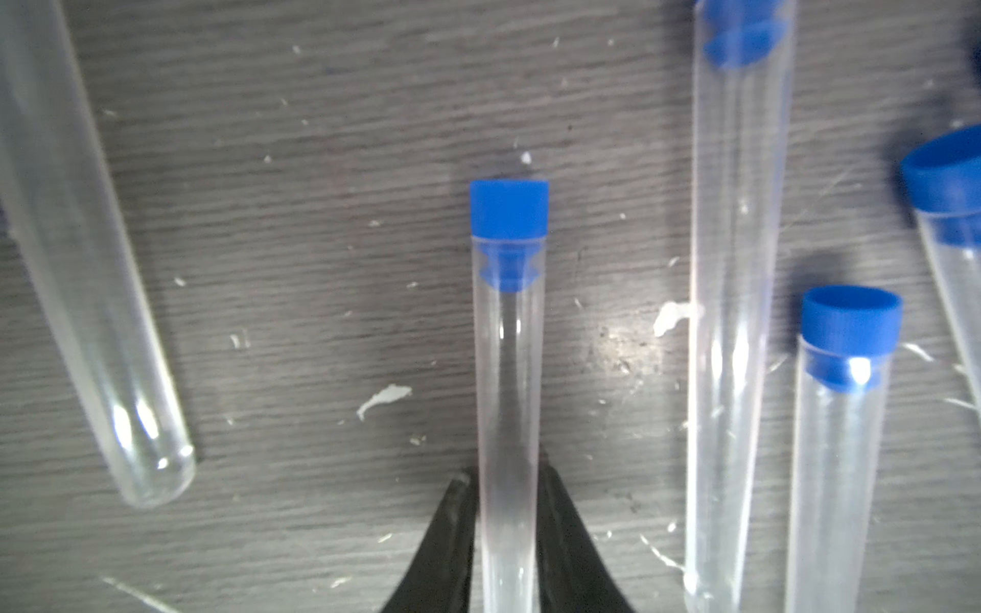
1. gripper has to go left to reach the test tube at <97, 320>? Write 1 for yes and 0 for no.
1
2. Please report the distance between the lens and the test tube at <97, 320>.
0.080 m.
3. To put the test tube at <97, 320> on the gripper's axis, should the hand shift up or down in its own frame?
Up.
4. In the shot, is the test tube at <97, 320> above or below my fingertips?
Above.
